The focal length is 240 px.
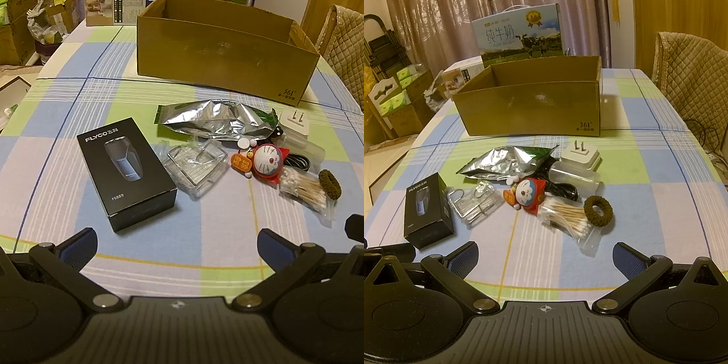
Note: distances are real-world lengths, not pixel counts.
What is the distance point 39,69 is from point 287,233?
3.772 ft

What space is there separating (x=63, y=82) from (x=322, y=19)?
0.903 metres

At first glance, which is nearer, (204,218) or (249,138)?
(204,218)

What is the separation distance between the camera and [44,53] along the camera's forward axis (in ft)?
3.274

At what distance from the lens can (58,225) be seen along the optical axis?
265 mm

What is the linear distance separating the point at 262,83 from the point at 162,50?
19.9cm

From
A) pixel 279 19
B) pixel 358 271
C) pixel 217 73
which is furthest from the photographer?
pixel 279 19

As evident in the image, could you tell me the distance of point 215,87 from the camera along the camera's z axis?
1.497ft

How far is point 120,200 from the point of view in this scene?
0.802ft

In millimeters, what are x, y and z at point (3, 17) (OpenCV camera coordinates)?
(-822, -745, 700)

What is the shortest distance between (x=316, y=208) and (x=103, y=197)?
10.92 inches

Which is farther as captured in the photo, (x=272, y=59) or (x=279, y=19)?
(x=279, y=19)

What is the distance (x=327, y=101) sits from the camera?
492mm

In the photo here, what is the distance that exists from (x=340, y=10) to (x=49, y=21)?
4.321 feet

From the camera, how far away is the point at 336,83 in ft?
1.820

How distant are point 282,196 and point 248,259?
10.9 centimetres

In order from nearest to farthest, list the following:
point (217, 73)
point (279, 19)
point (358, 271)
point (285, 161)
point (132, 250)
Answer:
point (358, 271) < point (132, 250) < point (285, 161) < point (217, 73) < point (279, 19)

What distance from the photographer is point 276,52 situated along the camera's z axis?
1.189 ft

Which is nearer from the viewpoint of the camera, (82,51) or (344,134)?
(344,134)

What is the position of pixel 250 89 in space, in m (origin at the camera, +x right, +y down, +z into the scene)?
(0.135, -0.179, 0.443)

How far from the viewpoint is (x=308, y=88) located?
50.7 centimetres

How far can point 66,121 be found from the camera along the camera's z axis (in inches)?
14.35

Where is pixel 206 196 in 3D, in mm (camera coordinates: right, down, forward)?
(32, 19, 312)
